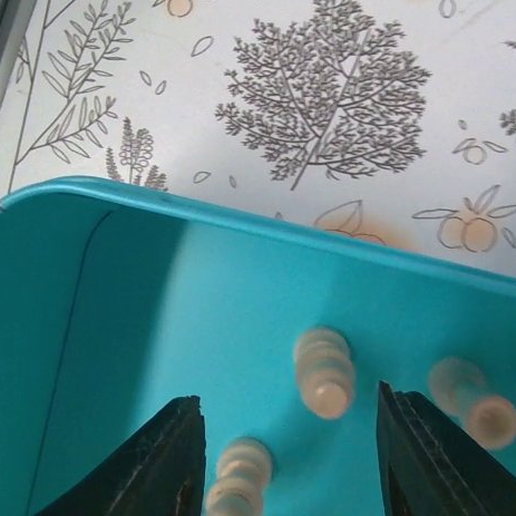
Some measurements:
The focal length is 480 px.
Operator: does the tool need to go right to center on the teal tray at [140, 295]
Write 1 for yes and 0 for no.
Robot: 0
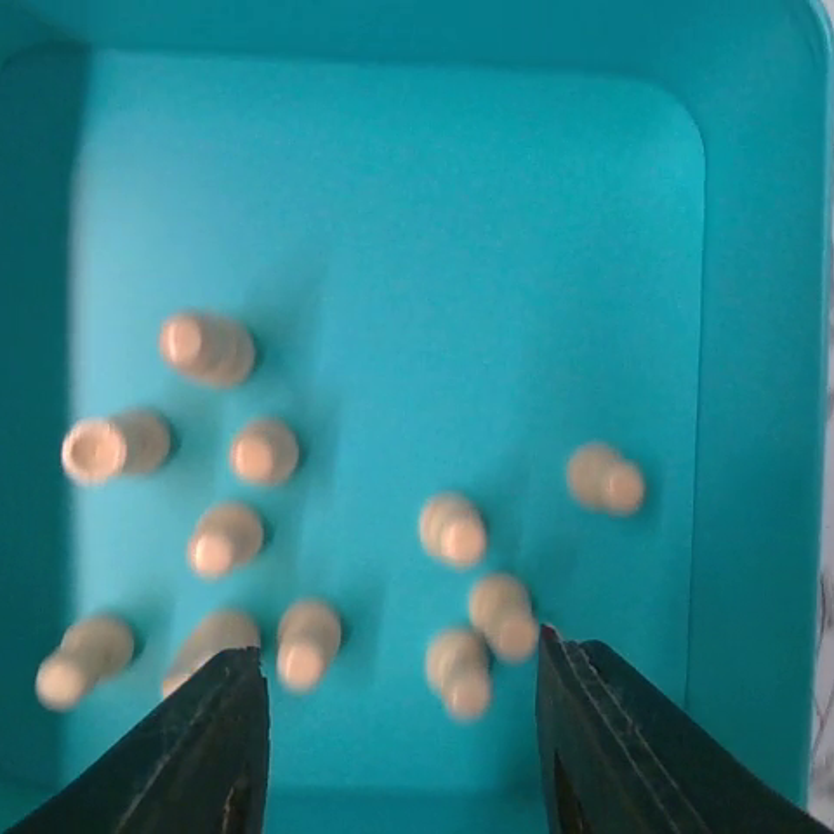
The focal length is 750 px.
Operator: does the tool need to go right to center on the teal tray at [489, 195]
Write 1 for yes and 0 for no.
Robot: 1
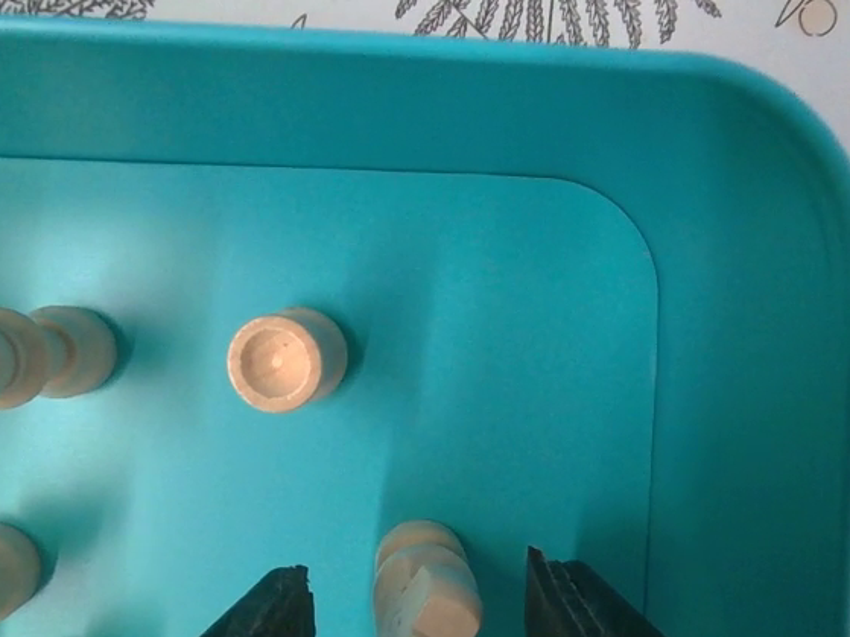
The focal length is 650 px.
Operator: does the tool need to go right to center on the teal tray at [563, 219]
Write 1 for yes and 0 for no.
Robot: 1
